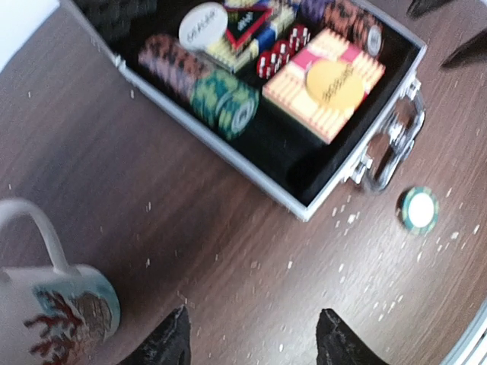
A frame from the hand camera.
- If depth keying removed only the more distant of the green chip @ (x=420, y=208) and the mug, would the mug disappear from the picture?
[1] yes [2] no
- 2
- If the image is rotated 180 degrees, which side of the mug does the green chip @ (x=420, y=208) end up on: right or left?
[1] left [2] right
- 1
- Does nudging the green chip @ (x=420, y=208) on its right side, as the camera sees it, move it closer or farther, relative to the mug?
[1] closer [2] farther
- 1
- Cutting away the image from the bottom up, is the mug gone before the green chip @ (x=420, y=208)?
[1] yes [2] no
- 1
